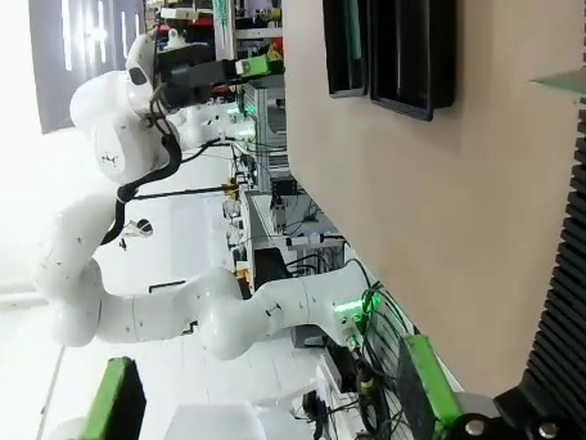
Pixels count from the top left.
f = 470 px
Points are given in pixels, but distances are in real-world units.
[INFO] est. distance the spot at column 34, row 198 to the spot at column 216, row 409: 348 cm
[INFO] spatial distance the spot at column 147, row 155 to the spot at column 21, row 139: 390 cm
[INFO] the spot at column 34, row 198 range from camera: 398 cm
